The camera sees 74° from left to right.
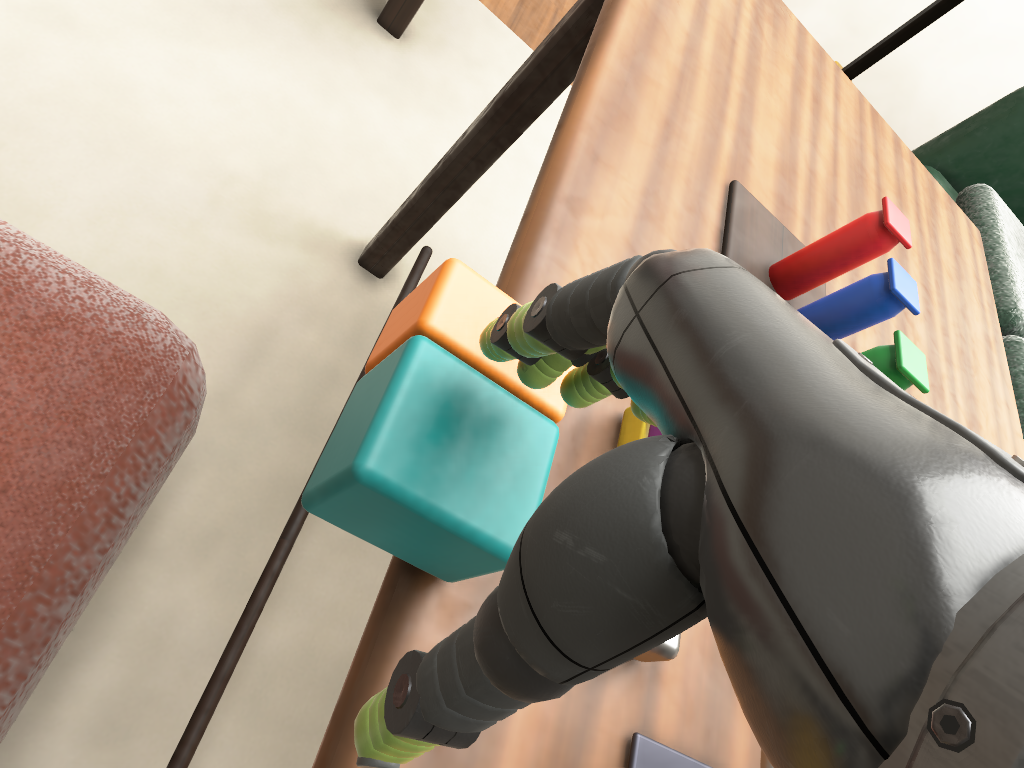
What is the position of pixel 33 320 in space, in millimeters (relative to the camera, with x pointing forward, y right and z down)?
(627, -443, -59)

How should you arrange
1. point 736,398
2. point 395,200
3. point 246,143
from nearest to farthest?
point 736,398 < point 246,143 < point 395,200

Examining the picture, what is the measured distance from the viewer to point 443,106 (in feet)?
5.000

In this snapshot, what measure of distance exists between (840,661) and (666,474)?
36 millimetres

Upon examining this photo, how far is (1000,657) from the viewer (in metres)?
0.057

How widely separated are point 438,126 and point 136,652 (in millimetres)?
1152

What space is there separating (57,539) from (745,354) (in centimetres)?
66.7

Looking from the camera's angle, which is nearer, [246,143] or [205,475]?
[205,475]

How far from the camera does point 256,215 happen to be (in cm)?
114.5

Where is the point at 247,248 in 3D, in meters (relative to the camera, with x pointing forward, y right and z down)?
(1.114, -0.435, -0.223)

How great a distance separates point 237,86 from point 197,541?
806mm

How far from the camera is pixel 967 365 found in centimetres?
71.7

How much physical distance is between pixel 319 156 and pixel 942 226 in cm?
101.8

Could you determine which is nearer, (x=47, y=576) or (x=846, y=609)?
(x=846, y=609)

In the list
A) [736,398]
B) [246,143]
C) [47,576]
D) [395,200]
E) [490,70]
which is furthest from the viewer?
[490,70]

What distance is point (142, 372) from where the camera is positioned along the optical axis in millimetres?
673

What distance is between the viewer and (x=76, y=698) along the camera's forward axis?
78.5 cm

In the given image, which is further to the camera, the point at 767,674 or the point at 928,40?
the point at 928,40

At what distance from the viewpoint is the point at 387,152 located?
4.507 ft

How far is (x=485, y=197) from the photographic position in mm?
1501

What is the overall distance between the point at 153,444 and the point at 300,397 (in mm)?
400

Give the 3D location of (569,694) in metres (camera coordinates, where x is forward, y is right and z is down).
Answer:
(0.284, 0.024, 0.130)

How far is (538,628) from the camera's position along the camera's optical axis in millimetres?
110
